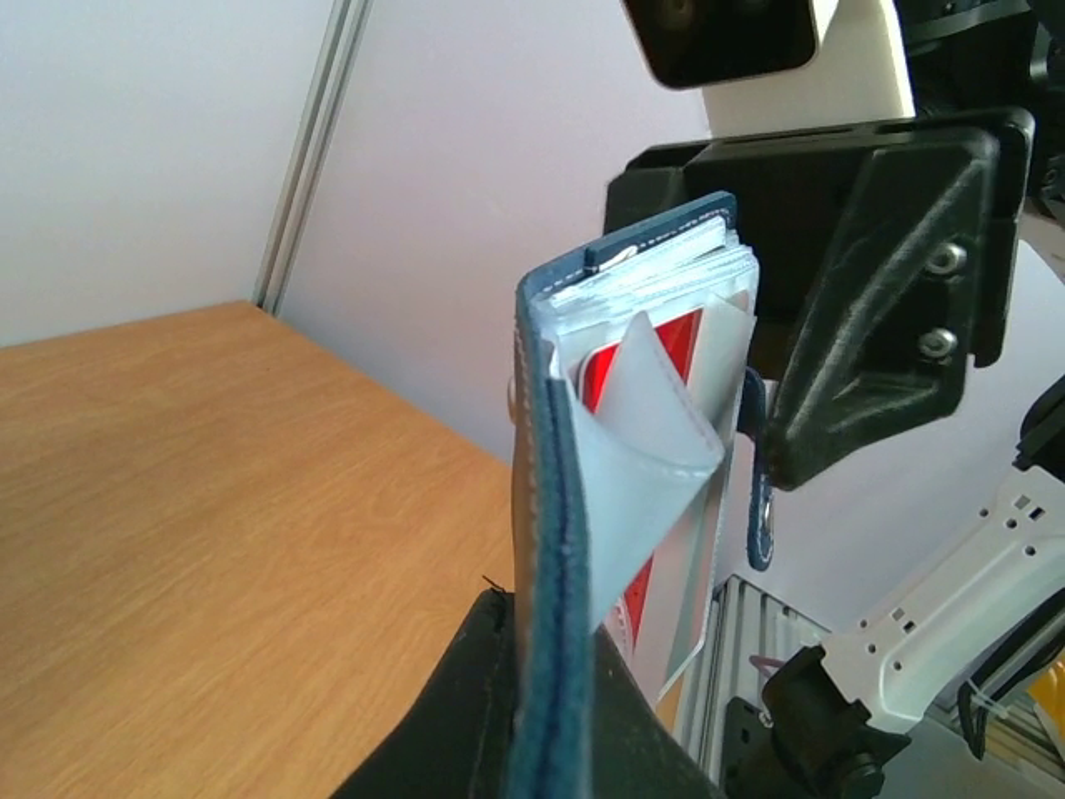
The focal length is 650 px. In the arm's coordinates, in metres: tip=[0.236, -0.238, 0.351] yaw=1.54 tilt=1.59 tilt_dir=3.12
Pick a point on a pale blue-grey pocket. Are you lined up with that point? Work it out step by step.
Pale blue-grey pocket: pixel (658, 436)
Where the gripper would land if lowered vertically: (531, 625)
Gap right in the image ≈ 0.008 m
Gap up in the image ≈ 0.012 m
Image right, in the arm's axes = (cos(yaw), sin(yaw)) = (cos(1.54), sin(1.54)) = (0.031, 1.000)
Image up, in the arm's axes = (-sin(yaw), cos(yaw)) = (-1.000, 0.031)
Move = gap right × image right + gap up × image up = 0.008 × (0.031, 1.000) + 0.012 × (-1.000, 0.031) = (-0.012, 0.008) m
Goal = tip + move = (0.236, -0.238) + (-0.012, 0.008) = (0.224, -0.230) m
Distance to move = √((-0.012)² + 0.008²) = 0.014 m
Lined up (within 0.02 m)? 0.014 < 0.02, so yes
